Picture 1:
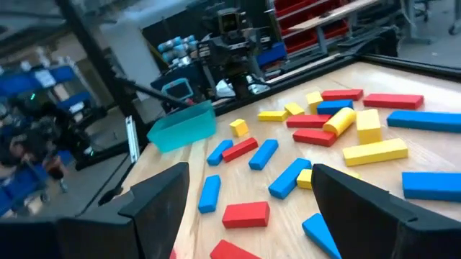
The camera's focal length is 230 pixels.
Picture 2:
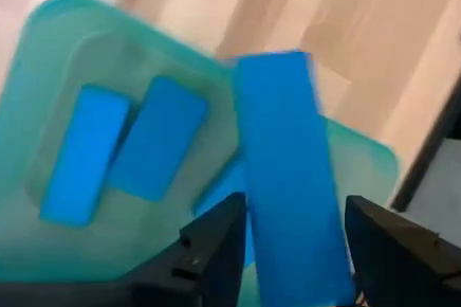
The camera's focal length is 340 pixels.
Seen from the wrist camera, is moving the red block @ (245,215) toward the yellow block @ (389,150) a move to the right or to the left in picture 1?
right
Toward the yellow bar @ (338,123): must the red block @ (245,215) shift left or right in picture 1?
right
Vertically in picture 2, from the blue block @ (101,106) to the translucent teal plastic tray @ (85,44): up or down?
up
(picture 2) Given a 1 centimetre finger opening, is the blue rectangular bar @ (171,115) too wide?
yes
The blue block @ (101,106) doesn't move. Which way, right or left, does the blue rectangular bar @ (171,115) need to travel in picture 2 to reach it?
left
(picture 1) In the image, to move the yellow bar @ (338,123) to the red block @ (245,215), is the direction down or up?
down
